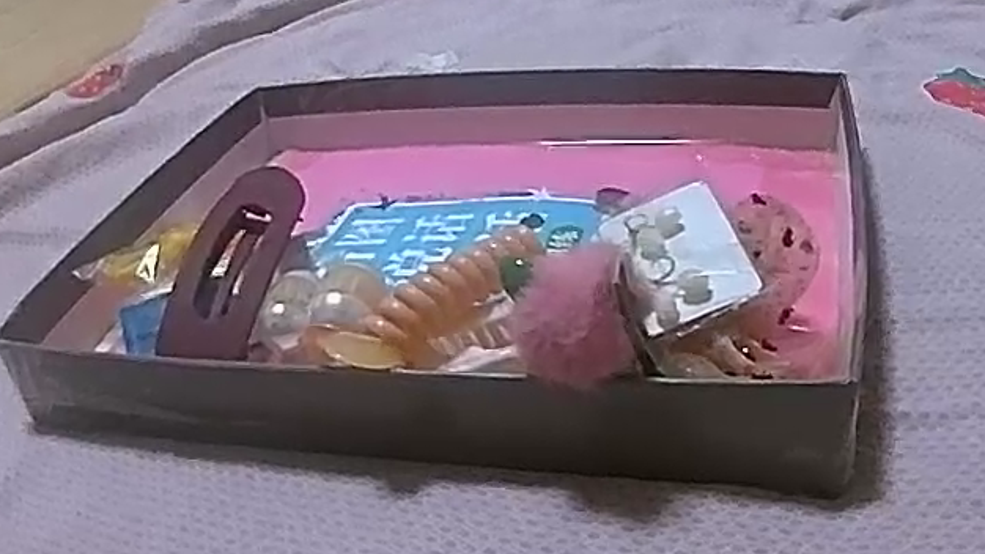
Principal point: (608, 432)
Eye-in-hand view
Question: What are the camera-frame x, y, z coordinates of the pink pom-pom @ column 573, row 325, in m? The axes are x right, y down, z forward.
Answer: (-0.008, -0.021, 0.243)

